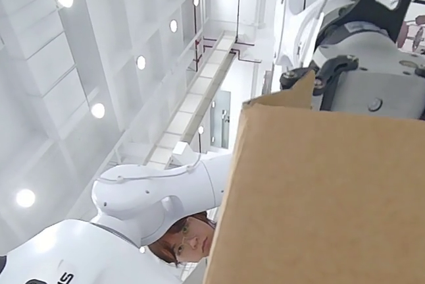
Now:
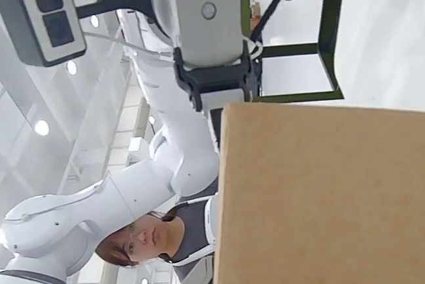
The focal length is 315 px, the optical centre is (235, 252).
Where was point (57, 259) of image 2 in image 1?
[137, 227]
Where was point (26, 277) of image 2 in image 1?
[115, 234]
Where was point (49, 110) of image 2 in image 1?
[109, 96]
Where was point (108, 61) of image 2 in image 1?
[176, 65]
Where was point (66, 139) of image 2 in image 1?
[117, 127]
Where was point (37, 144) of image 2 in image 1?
[90, 125]
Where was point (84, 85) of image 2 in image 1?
[148, 82]
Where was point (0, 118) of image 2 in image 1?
[63, 91]
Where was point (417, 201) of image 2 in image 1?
moved
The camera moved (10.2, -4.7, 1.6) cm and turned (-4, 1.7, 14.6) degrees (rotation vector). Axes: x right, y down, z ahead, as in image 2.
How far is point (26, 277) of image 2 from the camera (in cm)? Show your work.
In image 1: (115, 234)
Lens distortion: too large to triangulate
Estimated depth ~ 43.3 cm
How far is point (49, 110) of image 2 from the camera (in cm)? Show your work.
In image 1: (109, 96)
Lens distortion: too large to triangulate
Estimated depth ~ 486.8 cm
